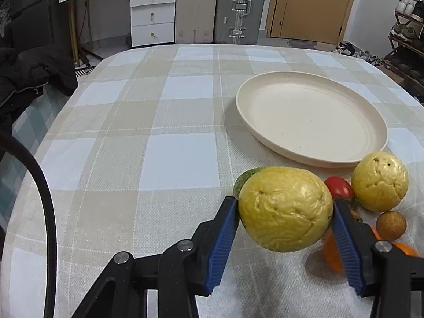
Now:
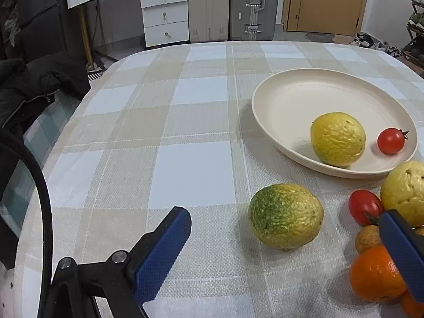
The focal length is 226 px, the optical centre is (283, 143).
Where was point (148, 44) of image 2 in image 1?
[133, 44]
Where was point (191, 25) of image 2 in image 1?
[177, 27]
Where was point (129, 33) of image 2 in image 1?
[115, 31]
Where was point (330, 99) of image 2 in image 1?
[308, 100]
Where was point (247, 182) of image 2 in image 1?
[230, 168]
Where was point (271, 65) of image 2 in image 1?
[254, 67]
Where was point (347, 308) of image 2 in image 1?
[323, 282]
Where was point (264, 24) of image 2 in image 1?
[248, 29]
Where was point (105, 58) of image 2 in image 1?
[90, 56]
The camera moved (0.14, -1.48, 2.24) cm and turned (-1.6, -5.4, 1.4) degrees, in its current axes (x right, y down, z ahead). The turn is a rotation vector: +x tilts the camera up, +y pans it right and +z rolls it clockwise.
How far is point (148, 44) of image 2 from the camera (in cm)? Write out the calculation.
In image 1: (133, 44)
Lens distortion: too large to triangulate
Estimated depth: about 133.2 cm
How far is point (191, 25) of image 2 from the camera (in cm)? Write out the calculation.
In image 1: (177, 27)
Lens distortion: too large to triangulate
Estimated depth: about 135.4 cm
